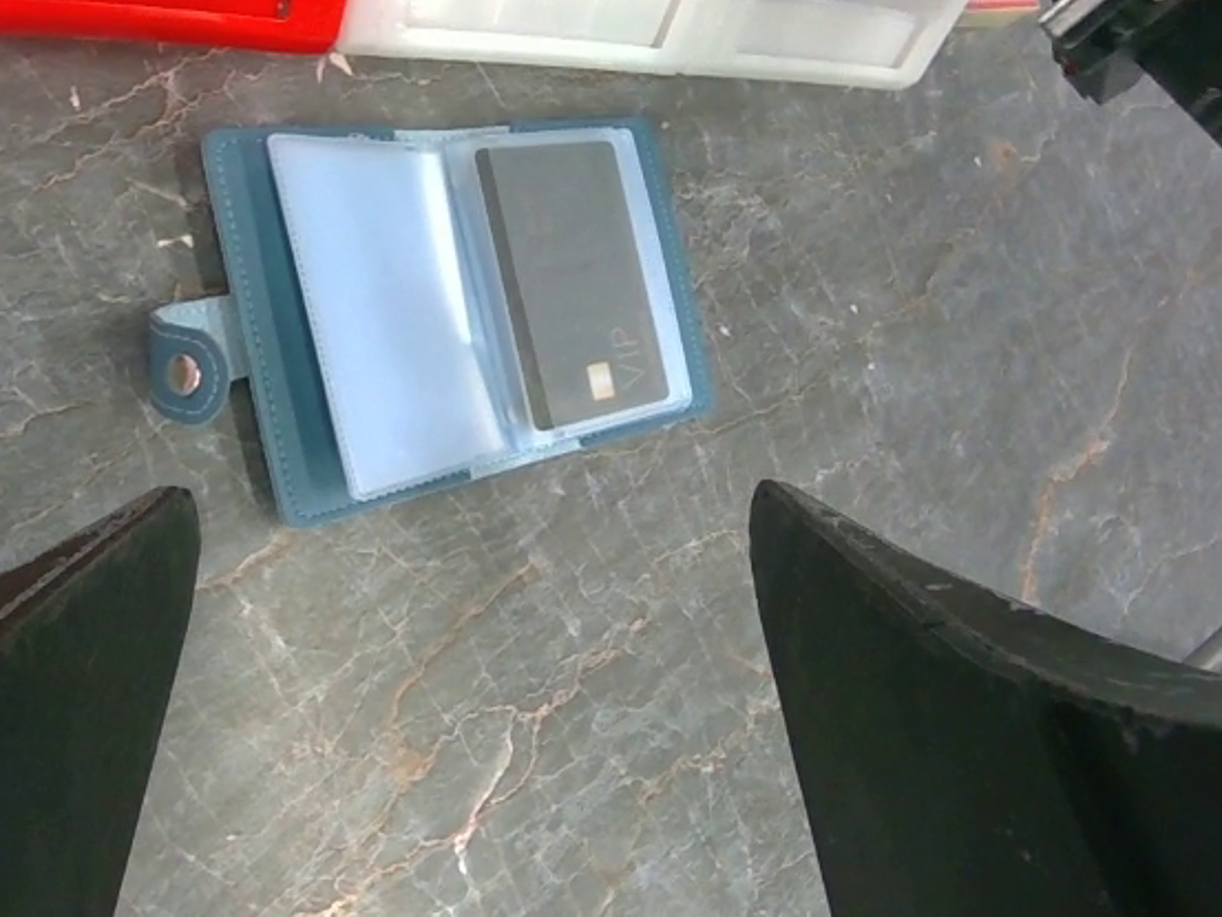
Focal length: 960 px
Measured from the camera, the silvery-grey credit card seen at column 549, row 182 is 11.5 in away.
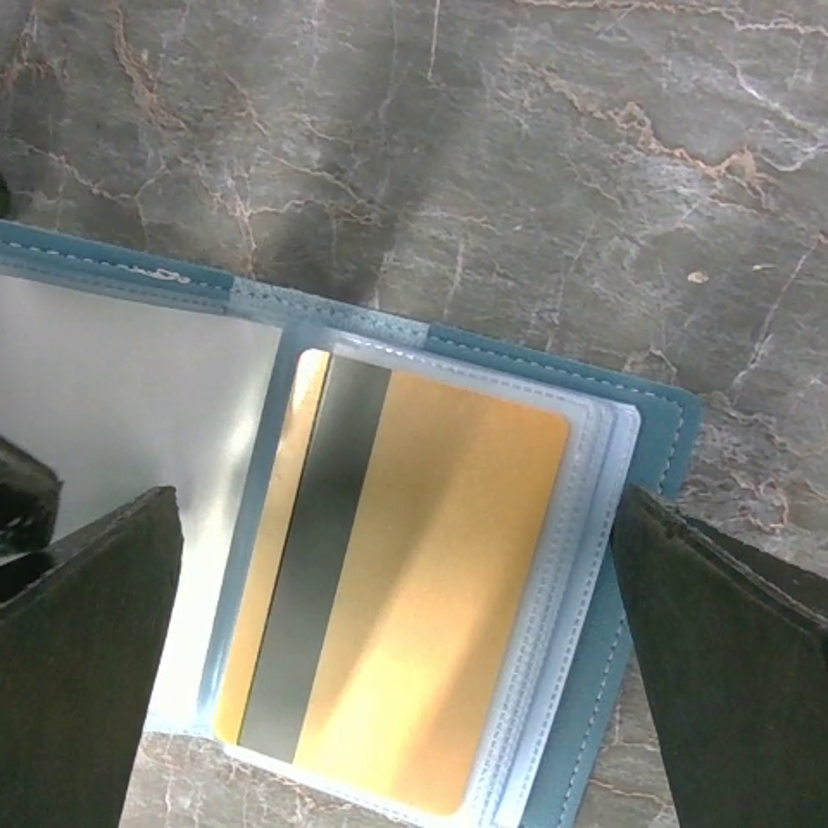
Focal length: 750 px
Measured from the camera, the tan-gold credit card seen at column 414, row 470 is 5.7 in away.
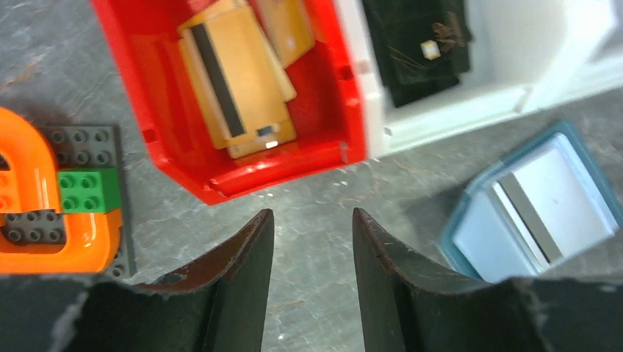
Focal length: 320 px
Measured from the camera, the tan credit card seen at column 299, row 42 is 8.9 in away.
